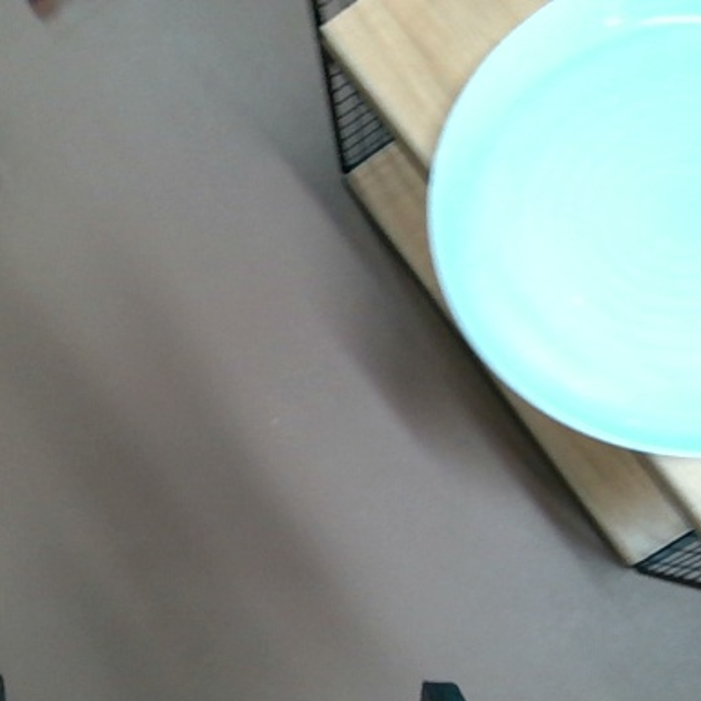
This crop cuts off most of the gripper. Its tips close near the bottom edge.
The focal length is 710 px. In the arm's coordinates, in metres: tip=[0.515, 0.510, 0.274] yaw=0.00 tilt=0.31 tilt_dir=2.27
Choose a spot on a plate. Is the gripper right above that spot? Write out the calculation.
Plate: at (636, 186)
Where the gripper would land: (337, 585)
Error right in the image ≈ 0.136 m
Error up in the image ≈ 0.165 m
Image right, in the arm's axes = (cos(yaw), sin(yaw)) = (cos(0.00), sin(0.00)) = (1.000, 0.000)
Image up, in the arm's axes = (-sin(yaw), cos(yaw)) = (0.000, 1.000)
Move = error right * image right + error up * image up = 0.136 * (1.000, 0.000) + 0.165 * (0.000, 1.000) = (0.136, 0.165) m
New position = tip + move = (0.515, 0.510) + (0.136, 0.165) = (0.651, 0.675) m
Distance to move = sqrt(0.136^2 + 0.165^2) = 0.214 m
Lined up (within 0.02 m)? 0.214 >= 0.02, so no
